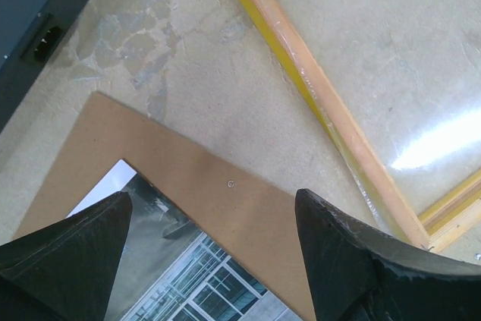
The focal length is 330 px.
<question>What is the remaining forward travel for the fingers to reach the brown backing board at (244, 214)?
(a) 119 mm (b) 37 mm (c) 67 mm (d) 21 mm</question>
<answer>(b)</answer>
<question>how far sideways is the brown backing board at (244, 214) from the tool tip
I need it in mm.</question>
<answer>18 mm right</answer>
